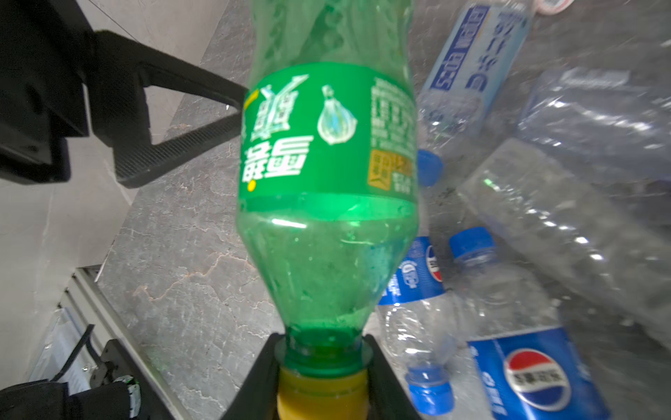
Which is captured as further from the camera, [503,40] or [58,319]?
[58,319]

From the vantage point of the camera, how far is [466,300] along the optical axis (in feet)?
0.536

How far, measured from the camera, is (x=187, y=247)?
36.1 centimetres

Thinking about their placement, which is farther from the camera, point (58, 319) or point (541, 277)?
point (58, 319)

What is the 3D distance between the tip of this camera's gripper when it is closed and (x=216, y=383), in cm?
26.5

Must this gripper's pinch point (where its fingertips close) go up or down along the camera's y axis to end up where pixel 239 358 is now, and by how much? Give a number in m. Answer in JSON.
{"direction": "down", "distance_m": 0.112}

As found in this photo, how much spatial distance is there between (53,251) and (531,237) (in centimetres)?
72.5

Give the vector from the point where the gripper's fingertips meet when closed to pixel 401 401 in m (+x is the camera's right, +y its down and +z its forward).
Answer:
(0.022, -0.004, -0.033)

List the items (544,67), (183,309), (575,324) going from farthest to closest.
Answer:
(183,309) > (544,67) > (575,324)

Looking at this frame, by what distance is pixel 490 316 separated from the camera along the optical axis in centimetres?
15.2

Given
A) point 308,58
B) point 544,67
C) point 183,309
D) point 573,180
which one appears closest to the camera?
point 308,58

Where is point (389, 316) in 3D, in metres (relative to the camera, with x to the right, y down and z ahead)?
(0.050, 0.073, 0.173)

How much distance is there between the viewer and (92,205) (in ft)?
1.574

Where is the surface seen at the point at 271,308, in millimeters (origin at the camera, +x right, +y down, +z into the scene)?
(-58, 107, 274)

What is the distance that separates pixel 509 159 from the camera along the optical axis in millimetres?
156

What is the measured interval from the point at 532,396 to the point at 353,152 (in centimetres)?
16.8

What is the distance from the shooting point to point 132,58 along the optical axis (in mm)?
112

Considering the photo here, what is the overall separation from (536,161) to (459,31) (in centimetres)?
12.5

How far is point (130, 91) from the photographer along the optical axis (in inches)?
4.36

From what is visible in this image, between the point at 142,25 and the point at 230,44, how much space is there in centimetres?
18.1

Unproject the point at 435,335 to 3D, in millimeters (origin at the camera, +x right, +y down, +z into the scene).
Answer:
(78, 80, 161)

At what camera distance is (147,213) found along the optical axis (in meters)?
0.429

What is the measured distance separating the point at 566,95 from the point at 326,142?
20.6 centimetres

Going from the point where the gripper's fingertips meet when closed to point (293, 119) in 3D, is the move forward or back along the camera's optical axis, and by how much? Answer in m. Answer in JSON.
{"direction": "back", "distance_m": 0.031}

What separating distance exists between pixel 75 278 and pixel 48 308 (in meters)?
0.071

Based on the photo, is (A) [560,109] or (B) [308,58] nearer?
(B) [308,58]

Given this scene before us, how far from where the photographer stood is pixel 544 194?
5.87 inches
